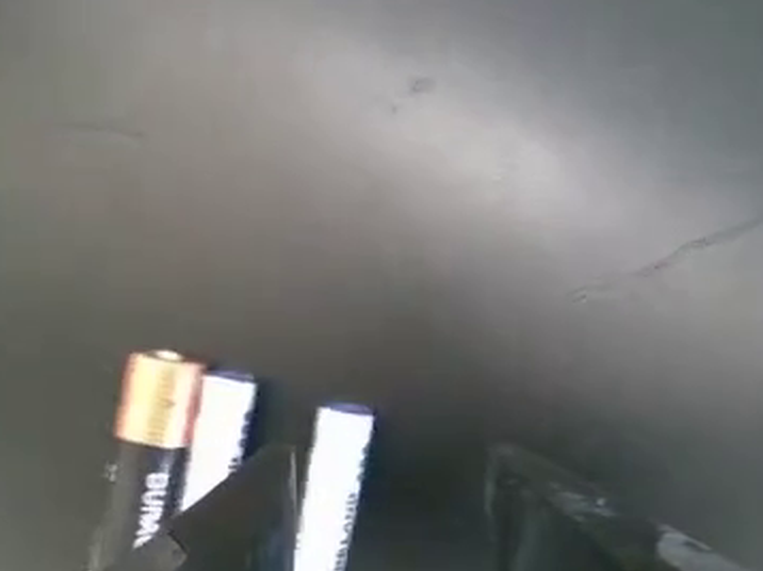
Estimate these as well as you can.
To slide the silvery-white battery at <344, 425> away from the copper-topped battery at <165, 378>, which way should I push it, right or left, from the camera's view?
Right.
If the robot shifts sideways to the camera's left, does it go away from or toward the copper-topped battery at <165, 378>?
Toward.
